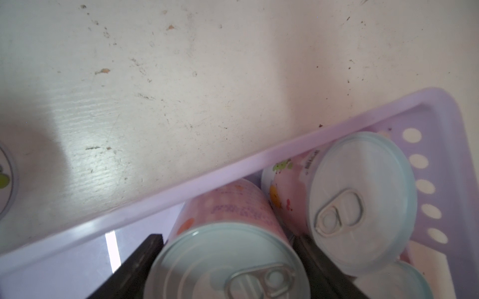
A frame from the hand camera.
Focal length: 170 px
> Before approaching the white lid at [363, 194], how far must I move horizontally and vertically to be lined up in cm?
Shift 7.3 cm right and 2.5 cm up.
> From the tips of the fingers, how far forward along the approach axis is the white lid at [363, 194] in cm?
Approx. 1.1 cm.
